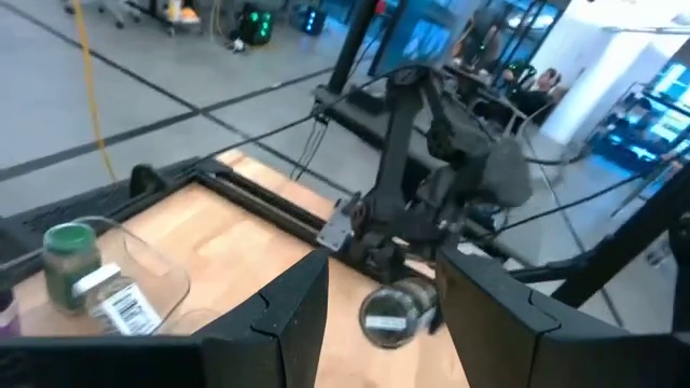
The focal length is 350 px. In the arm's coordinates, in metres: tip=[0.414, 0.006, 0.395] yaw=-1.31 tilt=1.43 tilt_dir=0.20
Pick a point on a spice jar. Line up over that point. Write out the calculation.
Spice jar: pixel (70, 249)
Where the gripper would land: below the image
Gap right in the image ~ -0.221 m
Gap up in the image ~ 0.213 m
Image right, in the arm's axes = (cos(yaw), sin(yaw)) = (cos(-1.31), sin(-1.31)) = (0.258, -0.966)
Image up, in the arm's axes = (-sin(yaw), cos(yaw)) = (0.966, 0.258)
Move = gap right * image right + gap up * image up = -0.221 * (0.258, -0.966) + 0.213 * (0.966, 0.258) = (0.149, 0.268) m
Goal = tip + move = (0.414, 0.006) + (0.149, 0.268) = (0.563, 0.274) m
Length of the move = sqrt(0.149**2 + 0.268**2) = 0.307 m
Already lined up (within 0.02 m)? 0.307 >= 0.02, so no
